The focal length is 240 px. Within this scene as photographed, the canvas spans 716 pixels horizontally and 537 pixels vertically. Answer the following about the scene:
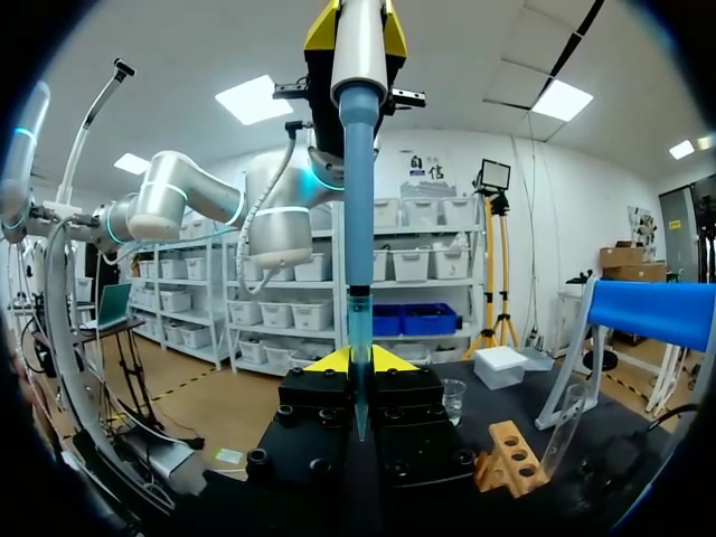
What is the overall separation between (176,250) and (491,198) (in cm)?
387.6

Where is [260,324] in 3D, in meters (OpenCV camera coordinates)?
(-0.972, 0.600, 2.026)

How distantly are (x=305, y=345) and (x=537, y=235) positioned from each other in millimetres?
2743

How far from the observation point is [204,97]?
1466 millimetres

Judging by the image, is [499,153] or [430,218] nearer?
[430,218]

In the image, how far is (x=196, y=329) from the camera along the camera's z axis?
2.26 m

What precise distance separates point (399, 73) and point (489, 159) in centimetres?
140.6

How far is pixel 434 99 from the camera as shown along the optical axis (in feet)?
5.95

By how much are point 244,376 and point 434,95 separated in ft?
10.80

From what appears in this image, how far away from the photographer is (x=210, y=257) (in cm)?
205.9

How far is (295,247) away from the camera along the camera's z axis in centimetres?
33.2

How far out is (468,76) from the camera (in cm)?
141.9

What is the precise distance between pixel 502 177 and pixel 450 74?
3.306 ft

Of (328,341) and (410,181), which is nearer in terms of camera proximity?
(328,341)

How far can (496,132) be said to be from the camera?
2.21 m

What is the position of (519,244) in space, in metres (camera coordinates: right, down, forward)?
(1.694, -0.183, 2.149)

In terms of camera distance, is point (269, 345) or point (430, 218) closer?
point (430, 218)

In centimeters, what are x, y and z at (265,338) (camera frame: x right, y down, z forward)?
(-102.5, 81.1, 224.6)

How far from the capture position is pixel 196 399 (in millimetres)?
1323

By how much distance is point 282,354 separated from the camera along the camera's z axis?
1888 millimetres

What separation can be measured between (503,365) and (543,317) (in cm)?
241.3
